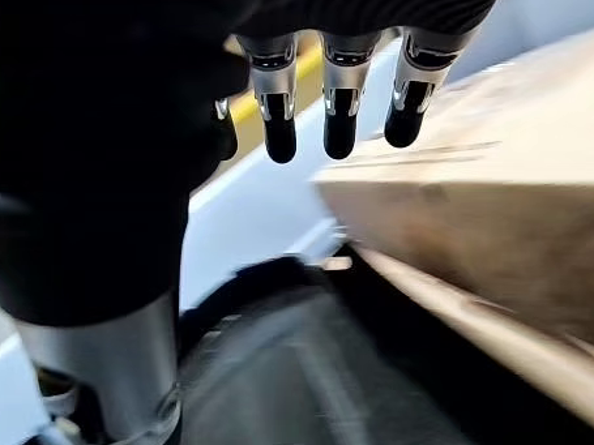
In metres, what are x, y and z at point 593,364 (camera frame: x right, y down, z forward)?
(0.071, 0.034, 0.096)

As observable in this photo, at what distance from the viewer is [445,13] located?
3.05 inches

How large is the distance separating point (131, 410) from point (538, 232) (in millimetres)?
106

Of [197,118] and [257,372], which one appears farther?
[257,372]

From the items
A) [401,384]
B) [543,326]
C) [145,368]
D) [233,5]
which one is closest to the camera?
[233,5]

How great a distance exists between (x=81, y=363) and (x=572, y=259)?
0.114 metres

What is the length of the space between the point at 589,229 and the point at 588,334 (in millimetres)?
39

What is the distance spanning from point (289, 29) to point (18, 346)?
267mm

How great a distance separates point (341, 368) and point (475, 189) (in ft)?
0.348

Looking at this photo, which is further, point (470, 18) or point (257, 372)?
point (257, 372)

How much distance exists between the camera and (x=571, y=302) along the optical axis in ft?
0.374

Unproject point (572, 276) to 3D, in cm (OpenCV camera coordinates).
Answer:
(7.5, 1.5, 10.9)

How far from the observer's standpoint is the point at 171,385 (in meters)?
0.080

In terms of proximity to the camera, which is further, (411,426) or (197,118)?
(411,426)

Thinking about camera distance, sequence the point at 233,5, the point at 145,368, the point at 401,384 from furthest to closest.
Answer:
the point at 401,384 → the point at 145,368 → the point at 233,5

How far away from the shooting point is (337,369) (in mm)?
189

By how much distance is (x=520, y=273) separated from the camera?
0.416 feet

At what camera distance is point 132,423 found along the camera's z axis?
76 millimetres

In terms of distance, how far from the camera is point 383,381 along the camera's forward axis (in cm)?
17.0

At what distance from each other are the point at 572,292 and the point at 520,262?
0.016 m

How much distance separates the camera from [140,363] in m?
0.071

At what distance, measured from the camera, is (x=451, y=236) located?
0.490 feet

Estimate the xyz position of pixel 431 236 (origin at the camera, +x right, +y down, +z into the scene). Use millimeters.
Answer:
(53, 6, 161)
